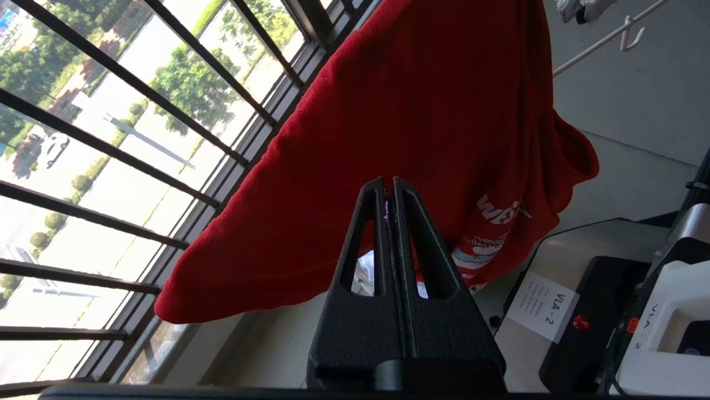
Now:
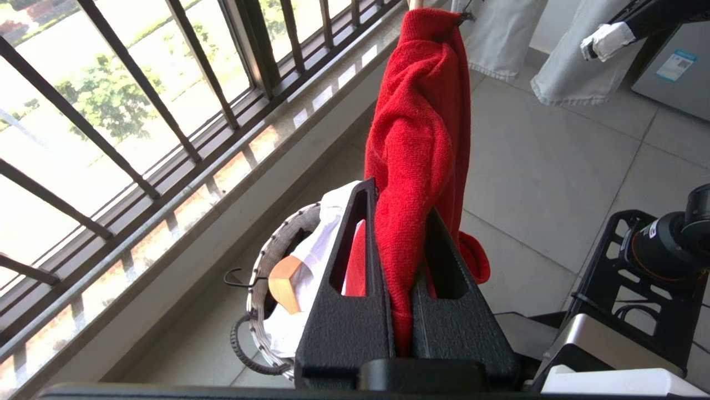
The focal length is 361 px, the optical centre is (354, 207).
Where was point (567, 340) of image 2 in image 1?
[681, 234]
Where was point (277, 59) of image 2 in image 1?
[326, 5]
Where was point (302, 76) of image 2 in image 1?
[352, 16]
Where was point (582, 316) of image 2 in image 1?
[700, 206]
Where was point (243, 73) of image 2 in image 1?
[297, 30]
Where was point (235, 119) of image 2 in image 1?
[298, 77]
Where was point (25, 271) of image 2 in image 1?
[169, 244]
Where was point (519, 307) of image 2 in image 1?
[626, 212]
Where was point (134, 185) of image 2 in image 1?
[226, 157]
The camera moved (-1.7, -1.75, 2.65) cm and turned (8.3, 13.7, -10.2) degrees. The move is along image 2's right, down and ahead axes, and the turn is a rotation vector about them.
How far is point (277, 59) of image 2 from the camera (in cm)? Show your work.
Same point in image 1: (326, 5)
Lens distortion: small
With the camera's turn undone = (326, 5) rotated by (-8.3, -13.7, 10.2) degrees = (273, 54)
Shift in y = 54 - 59 = -5 px, too small to triangulate
Estimated depth ≈ 99.7 cm
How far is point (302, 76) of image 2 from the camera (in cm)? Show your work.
Same point in image 1: (352, 16)
Lens distortion: small
With the camera's turn undone = (352, 16) rotated by (-8.3, -13.7, 10.2) degrees = (296, 71)
Shift in x = 296 - 302 = -6 px, too small to triangulate
Estimated depth ≈ 101.9 cm
